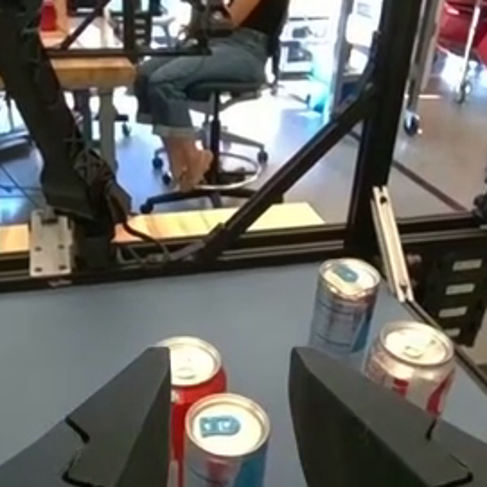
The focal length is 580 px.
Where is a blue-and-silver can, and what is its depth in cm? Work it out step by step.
Location: (347, 275)
Endpoints: (315, 302), (372, 314)
Span in pixels = √((372 - 315)² + (314 - 302)²) = 58 px
Physical span ≈ 5.0 cm
Distance from the camera = focal length · physical span / span in pixels = 580 · 5.0 / 58 = 50.0 cm
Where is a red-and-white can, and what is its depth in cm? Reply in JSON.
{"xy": [196, 363], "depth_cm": 43.1}
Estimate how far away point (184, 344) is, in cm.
44.9
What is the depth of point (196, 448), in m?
0.356
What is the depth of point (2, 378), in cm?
59.8
